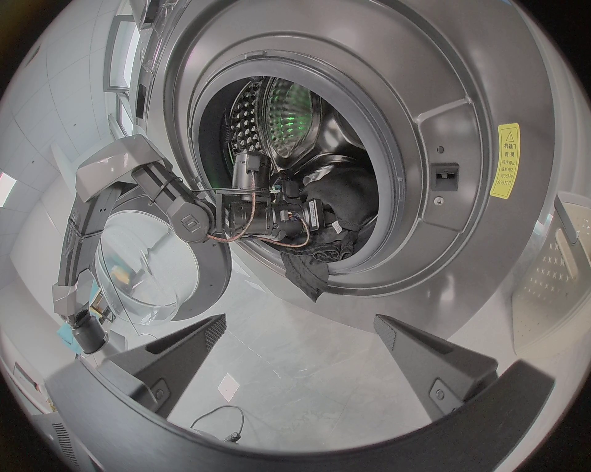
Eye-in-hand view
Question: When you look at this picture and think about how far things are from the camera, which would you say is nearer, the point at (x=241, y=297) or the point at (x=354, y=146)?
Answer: The point at (x=354, y=146)

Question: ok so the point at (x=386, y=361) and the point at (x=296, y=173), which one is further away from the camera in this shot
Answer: The point at (x=296, y=173)

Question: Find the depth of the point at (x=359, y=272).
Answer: Approximately 230 mm

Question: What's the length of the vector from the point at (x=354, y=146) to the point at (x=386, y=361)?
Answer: Approximately 582 mm

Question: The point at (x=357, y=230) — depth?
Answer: Approximately 271 mm

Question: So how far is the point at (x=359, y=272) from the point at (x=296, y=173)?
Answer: Approximately 402 mm

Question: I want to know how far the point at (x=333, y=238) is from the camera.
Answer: Approximately 278 mm

